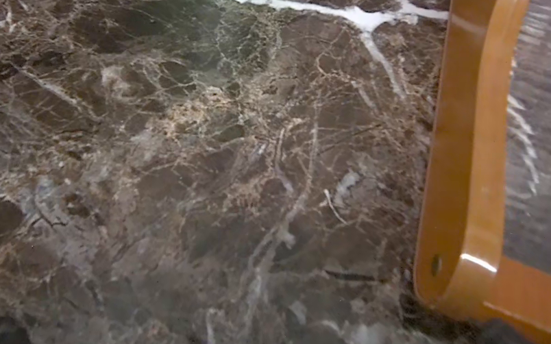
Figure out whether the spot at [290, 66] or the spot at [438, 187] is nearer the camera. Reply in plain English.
The spot at [438, 187].
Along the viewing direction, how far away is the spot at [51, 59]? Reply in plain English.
I'd estimate 191 mm.
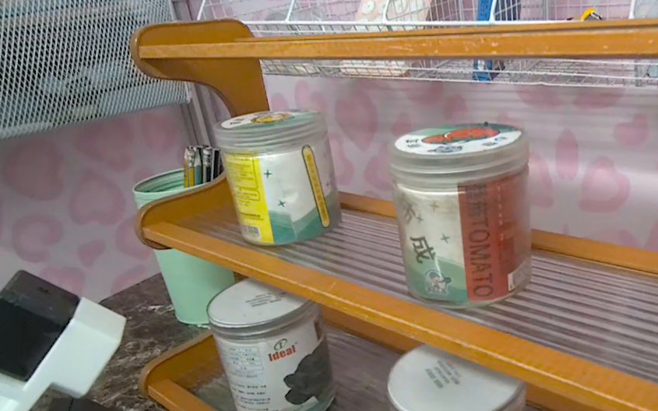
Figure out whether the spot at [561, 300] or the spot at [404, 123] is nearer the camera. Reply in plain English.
The spot at [561, 300].
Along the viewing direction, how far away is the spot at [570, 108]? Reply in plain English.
I'd estimate 551 mm.
